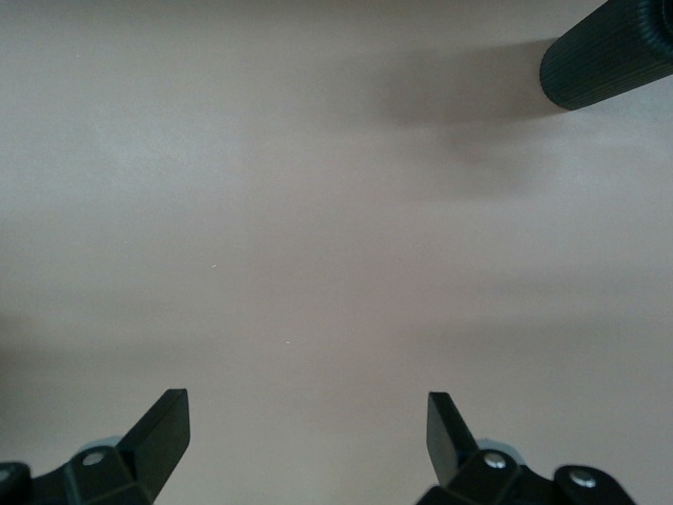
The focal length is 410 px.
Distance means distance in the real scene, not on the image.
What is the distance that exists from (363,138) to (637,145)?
0.369 meters

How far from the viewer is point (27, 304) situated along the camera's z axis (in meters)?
0.591

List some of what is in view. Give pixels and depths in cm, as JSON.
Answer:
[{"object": "dark ribbed cylinder", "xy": [610, 54], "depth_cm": 39.0}]

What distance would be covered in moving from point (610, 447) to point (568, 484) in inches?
25.95

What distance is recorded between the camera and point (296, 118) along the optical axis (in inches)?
21.54

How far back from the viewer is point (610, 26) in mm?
381

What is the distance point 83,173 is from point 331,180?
347mm

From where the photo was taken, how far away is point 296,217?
0.565 meters

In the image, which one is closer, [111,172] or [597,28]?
[597,28]

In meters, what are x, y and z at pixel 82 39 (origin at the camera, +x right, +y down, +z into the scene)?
(-0.343, -0.287, 0.539)

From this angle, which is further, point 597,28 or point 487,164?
point 487,164

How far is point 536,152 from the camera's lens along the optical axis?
54.6 centimetres

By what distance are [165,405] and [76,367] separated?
59.1 cm

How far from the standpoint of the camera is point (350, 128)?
548 mm

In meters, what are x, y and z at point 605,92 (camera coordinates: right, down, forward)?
(0.295, -0.180, 0.447)

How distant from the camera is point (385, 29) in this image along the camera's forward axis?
20.84 inches

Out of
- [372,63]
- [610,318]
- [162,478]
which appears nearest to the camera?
[162,478]

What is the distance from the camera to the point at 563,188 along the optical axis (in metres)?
0.552
